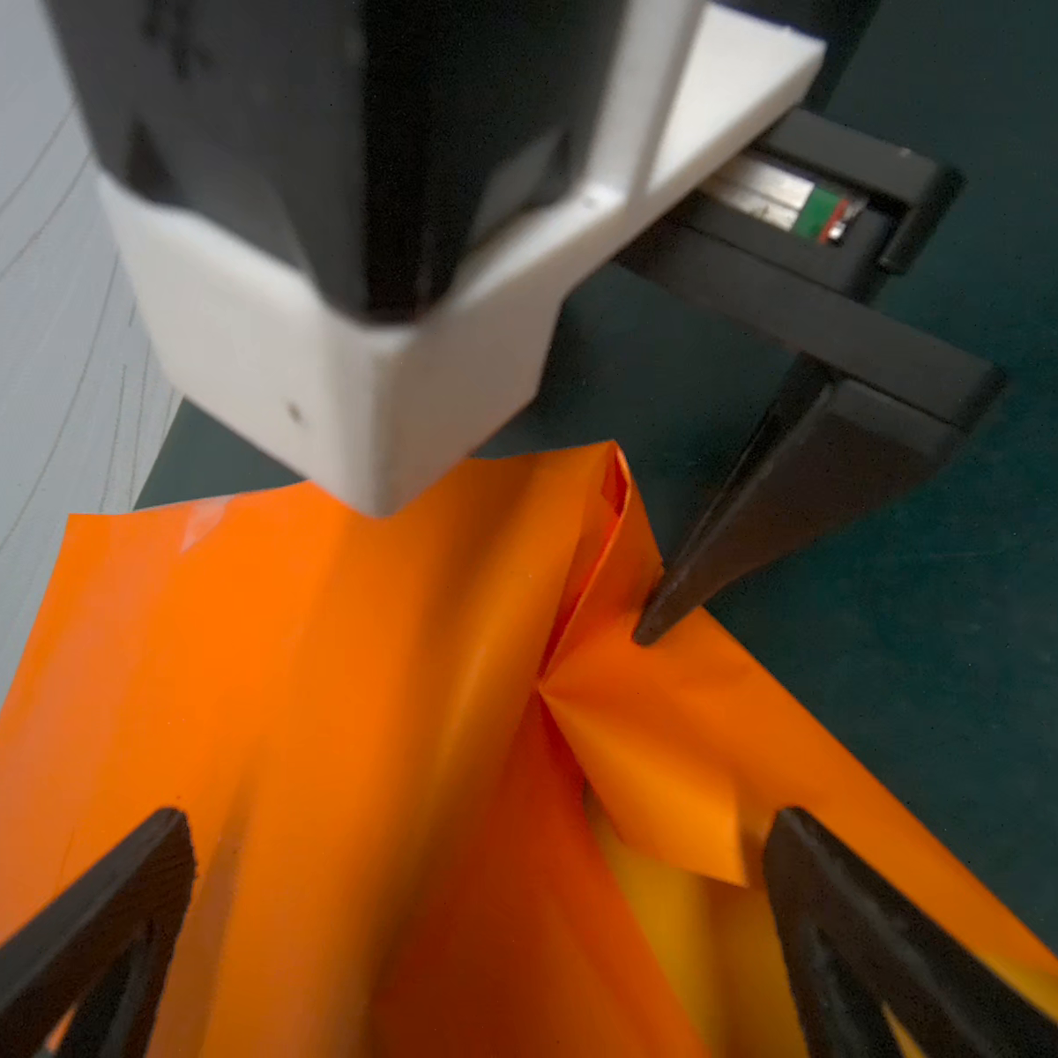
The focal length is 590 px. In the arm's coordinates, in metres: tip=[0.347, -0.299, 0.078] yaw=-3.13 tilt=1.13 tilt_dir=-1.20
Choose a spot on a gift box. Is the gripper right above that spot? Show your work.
Gift box: pixel (675, 917)
Where the gripper would land: (615, 860)
Gap right in the picture ≈ 0.010 m
Gap up in the picture ≈ -0.010 m
Picture right, in the arm's axes = (cos(yaw), sin(yaw)) = (cos(-3.13), sin(-3.13)) = (-1.000, -0.012)
Picture up, in the arm's axes = (-sin(yaw), cos(yaw)) = (0.012, -1.000)
Move = gap right × picture right + gap up × picture up = 0.010 × (-1.000, -0.012) + (-0.010) × (0.012, -1.000) = (-0.010, 0.010) m
Target = tip + move = (0.347, -0.299) + (-0.010, 0.010) = (0.337, -0.289) m
Length of the move = √((-0.010)² + 0.010²) = 0.014 m
Lined up (within 0.02 m)? 0.014 < 0.02, so yes
